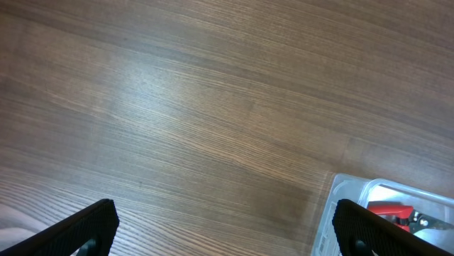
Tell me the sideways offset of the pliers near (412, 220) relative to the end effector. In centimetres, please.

right 28.9

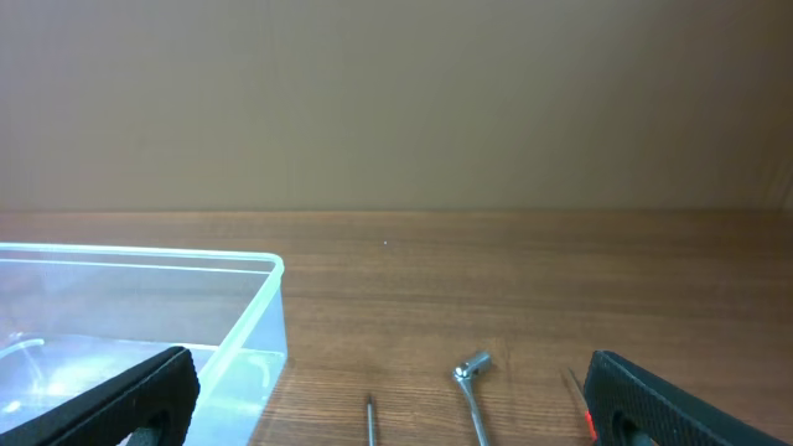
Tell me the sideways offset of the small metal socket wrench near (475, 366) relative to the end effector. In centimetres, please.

right 6.5

